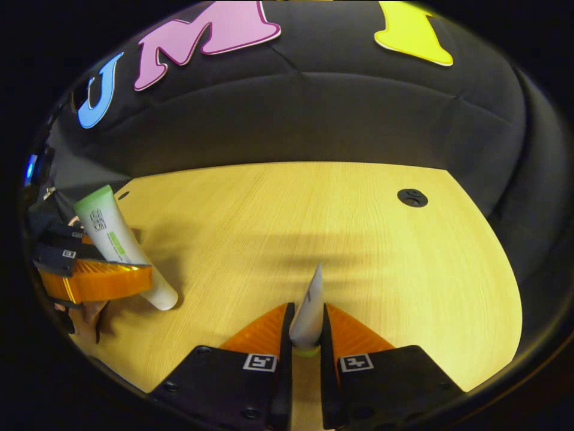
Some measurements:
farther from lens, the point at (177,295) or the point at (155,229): The point at (155,229).
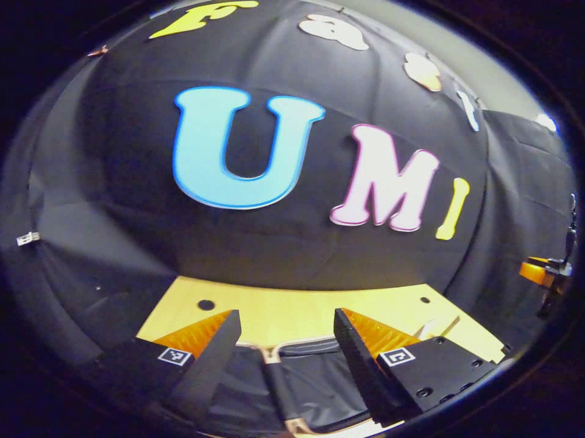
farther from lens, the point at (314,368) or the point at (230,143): The point at (230,143).
